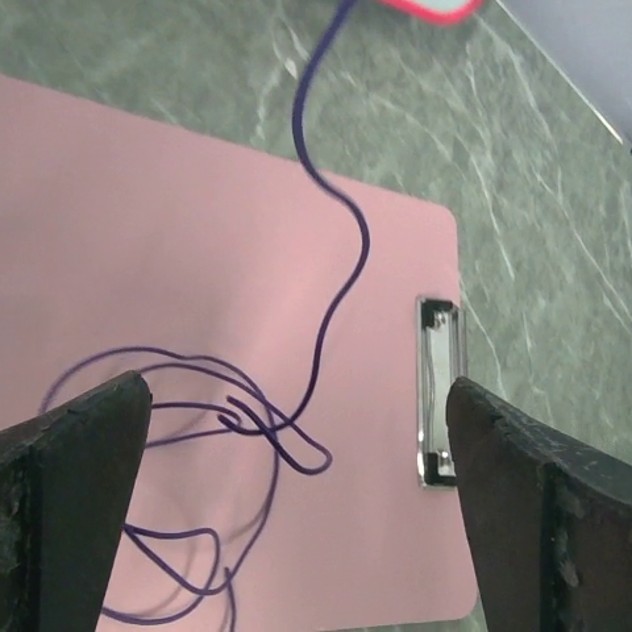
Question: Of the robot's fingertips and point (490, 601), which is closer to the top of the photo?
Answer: The robot's fingertips.

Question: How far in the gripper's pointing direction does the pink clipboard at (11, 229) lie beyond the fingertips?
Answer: About 0.085 m.

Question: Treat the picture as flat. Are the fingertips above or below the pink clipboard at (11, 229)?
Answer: Below.

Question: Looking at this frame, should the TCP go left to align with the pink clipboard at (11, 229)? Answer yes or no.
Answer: Yes.

